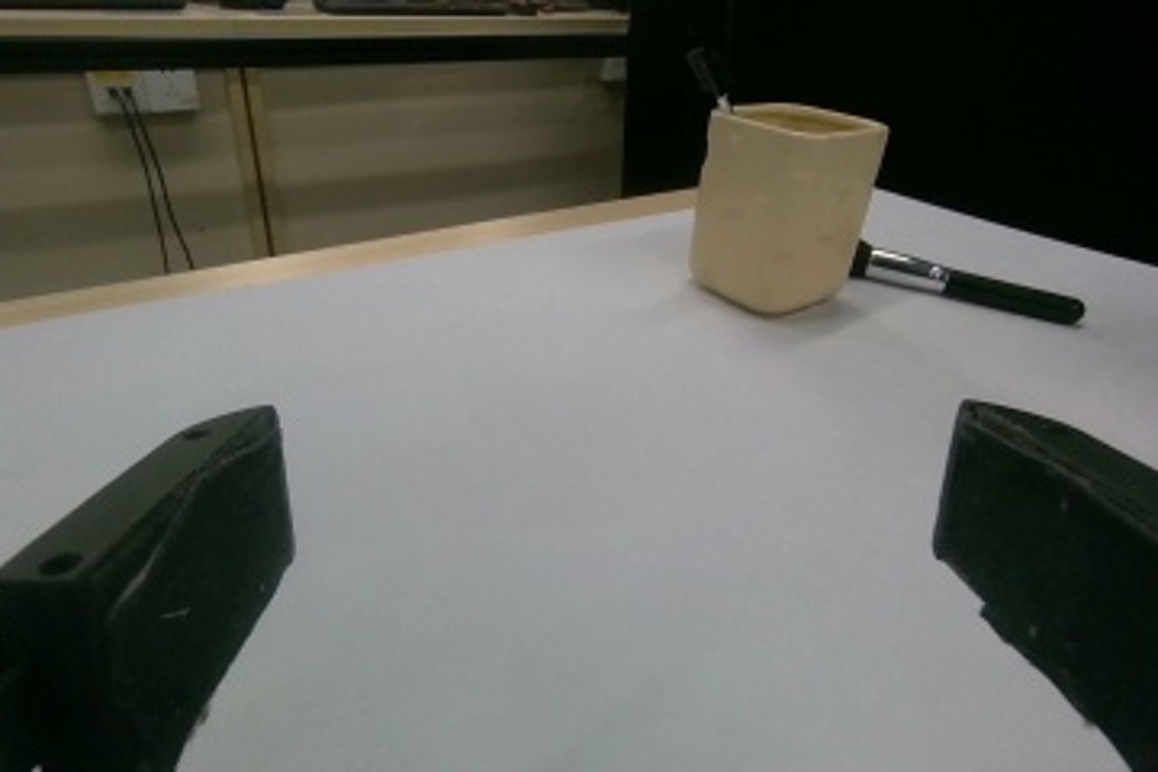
Operator: Is the cup's width under 4cm? Yes or no?
Robot: No
Operator: What's the range from the camera to the cup?
Robot: About 37.0cm
